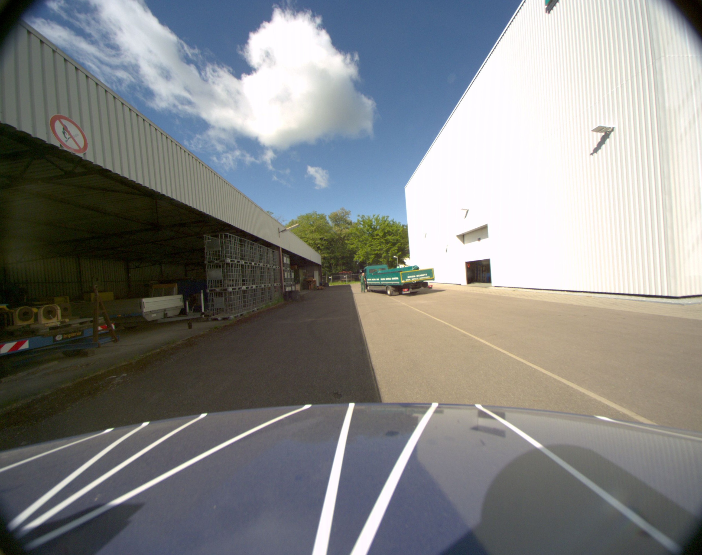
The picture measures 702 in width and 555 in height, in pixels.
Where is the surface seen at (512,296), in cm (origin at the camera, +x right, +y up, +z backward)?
(812, -83, -1248)

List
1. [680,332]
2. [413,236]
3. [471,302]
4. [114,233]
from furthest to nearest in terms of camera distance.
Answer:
[413,236] → [114,233] → [471,302] → [680,332]

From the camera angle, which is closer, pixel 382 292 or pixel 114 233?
pixel 114 233

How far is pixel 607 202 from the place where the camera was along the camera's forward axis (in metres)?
8.99

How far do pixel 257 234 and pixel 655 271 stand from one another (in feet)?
51.1

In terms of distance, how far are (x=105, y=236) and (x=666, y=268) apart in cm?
2405

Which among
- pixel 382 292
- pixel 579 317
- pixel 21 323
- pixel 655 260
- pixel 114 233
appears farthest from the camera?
pixel 382 292

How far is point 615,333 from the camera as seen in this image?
5538 millimetres

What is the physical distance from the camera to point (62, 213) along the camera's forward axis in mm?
10215

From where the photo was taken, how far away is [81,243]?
1368 cm

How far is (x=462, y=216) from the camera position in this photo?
20241mm

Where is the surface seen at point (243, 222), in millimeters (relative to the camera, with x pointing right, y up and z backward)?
(-5012, 2645, -11331)

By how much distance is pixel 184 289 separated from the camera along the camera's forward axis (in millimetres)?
10560

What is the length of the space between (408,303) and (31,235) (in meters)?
19.4

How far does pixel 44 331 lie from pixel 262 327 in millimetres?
5035

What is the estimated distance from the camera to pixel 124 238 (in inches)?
582

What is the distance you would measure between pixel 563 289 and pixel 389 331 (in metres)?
9.18

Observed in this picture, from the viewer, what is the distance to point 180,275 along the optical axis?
27.9 meters

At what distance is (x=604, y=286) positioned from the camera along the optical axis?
9.32m

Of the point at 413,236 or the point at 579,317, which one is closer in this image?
the point at 579,317

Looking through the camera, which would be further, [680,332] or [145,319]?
[145,319]

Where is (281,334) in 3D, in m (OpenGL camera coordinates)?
(-2.22, -1.68, -7.68)

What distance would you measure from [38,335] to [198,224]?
408 inches
